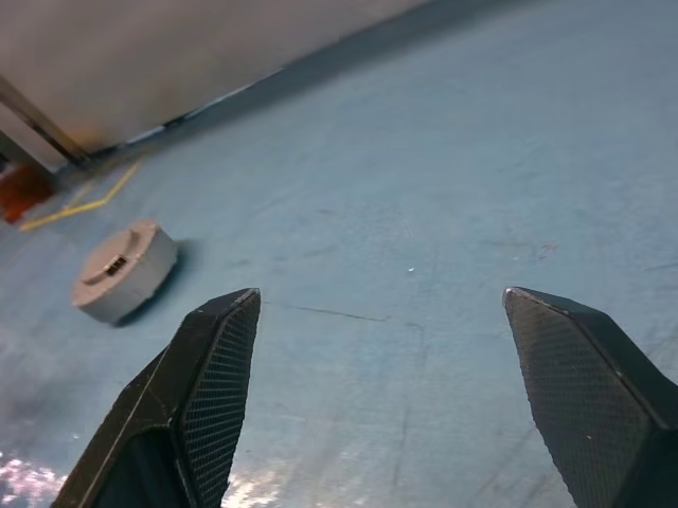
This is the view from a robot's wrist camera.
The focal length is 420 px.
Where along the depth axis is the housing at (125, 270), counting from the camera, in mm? 321 millimeters.
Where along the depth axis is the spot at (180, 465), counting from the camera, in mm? 63 millimeters.
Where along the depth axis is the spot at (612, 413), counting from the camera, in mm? 65 millimeters.
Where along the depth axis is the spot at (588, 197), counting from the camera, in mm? 194 millimeters.
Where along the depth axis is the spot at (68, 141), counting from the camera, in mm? 896 millimeters.
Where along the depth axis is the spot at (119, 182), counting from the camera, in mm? 694 millimeters.
